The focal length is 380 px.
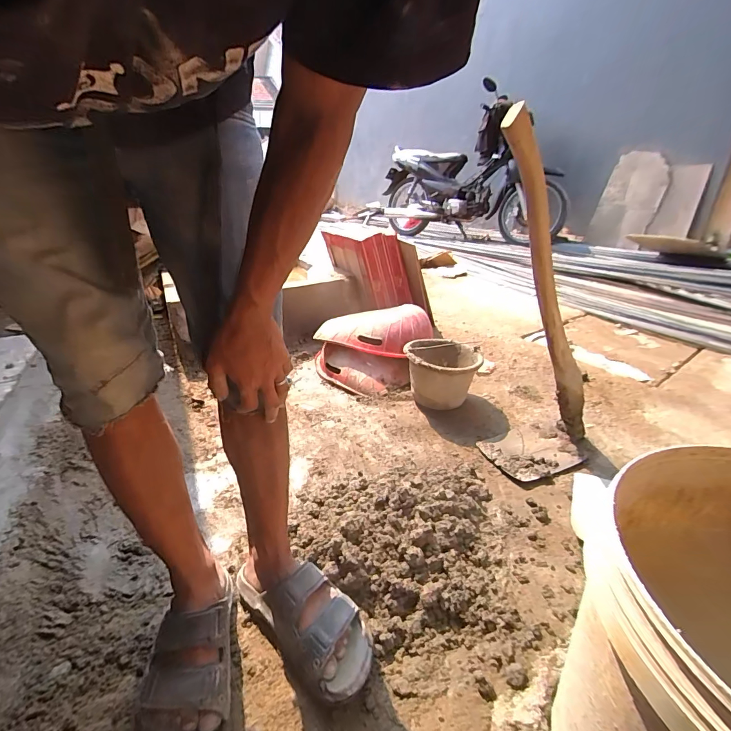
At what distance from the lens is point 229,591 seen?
0.626 metres

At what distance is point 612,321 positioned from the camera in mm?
1688

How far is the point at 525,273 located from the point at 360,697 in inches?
96.47

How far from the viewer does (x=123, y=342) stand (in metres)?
0.438

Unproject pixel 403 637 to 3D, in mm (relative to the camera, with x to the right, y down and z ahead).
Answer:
(57, 409, 574)

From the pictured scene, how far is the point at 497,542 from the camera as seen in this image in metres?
0.729

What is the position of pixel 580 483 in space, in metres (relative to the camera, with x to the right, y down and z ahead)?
(0.472, 0.260, 0.840)

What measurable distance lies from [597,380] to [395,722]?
110.7 centimetres

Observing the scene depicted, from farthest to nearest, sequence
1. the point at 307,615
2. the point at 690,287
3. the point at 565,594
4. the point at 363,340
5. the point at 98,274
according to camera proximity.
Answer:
the point at 690,287 > the point at 363,340 > the point at 565,594 > the point at 307,615 > the point at 98,274

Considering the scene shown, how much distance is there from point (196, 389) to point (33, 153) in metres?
0.922

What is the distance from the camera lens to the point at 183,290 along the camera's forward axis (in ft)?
1.593

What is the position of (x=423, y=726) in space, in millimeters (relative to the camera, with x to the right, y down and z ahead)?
(75, 466, 495)

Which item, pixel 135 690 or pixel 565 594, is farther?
pixel 565 594

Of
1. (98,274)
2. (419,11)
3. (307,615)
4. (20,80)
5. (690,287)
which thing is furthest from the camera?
(690,287)

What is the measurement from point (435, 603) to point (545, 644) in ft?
0.544

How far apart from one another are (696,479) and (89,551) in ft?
3.007

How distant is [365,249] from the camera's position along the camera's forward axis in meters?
1.471

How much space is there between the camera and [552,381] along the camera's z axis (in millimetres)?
1234

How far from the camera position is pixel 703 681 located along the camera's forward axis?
0.729 feet

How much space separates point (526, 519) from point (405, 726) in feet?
1.388

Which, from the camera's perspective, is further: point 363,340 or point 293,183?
point 363,340

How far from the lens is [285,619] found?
55.1 cm

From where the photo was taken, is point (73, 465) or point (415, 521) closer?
point (415, 521)
